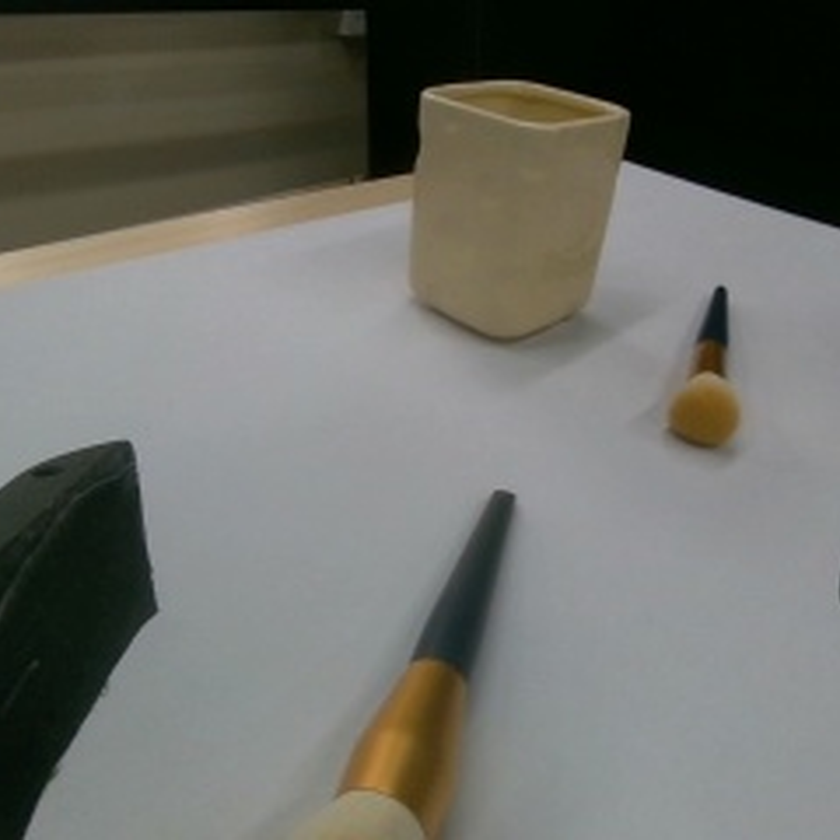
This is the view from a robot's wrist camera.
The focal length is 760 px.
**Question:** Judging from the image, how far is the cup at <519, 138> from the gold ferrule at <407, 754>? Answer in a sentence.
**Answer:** The vector from the cup at <519, 138> to the gold ferrule at <407, 754> has a length of 0.256 m.

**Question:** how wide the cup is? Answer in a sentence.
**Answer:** The cup is approximately 0.095 m in width.

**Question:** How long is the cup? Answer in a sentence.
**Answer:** Along its longest axis, the cup measures 0.136 m.

